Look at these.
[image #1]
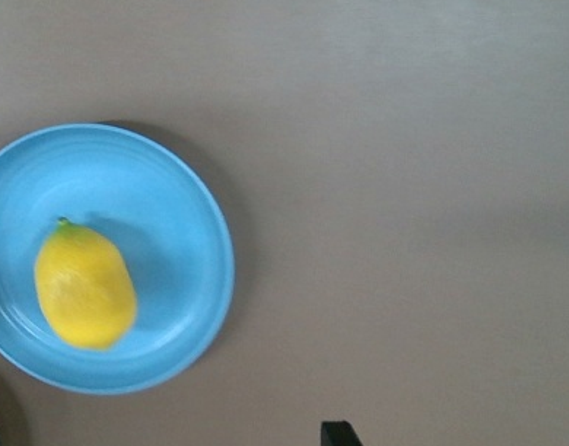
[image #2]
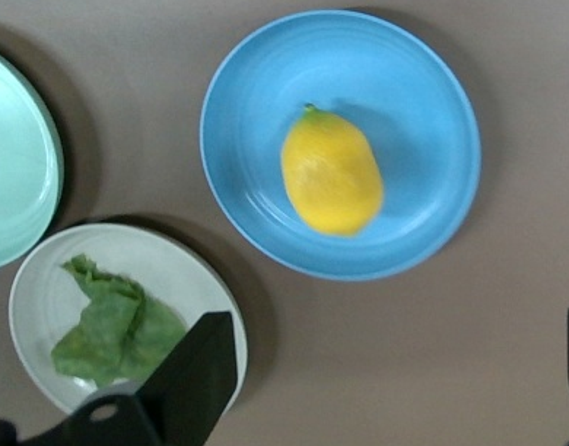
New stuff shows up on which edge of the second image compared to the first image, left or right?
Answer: left
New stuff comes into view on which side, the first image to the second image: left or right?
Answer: left
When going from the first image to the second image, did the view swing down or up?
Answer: down
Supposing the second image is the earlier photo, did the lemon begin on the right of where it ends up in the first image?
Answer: yes
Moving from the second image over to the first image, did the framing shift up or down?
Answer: up
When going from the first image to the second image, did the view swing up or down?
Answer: down
